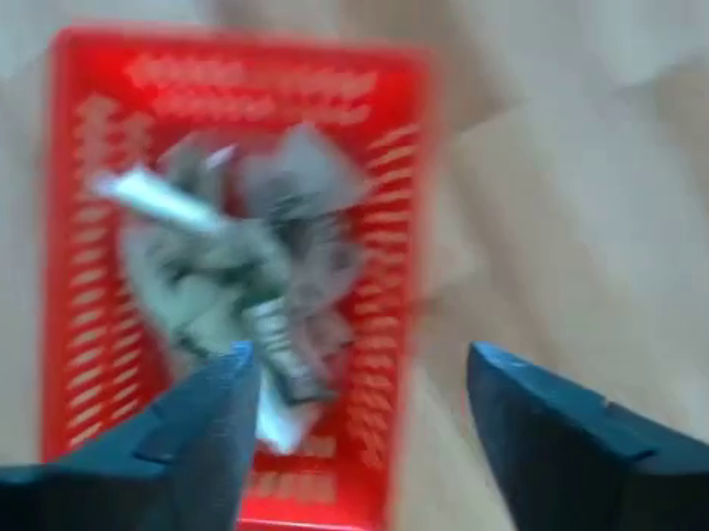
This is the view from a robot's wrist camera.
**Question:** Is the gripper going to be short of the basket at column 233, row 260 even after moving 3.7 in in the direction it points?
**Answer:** No.

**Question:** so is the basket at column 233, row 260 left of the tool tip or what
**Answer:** Yes.

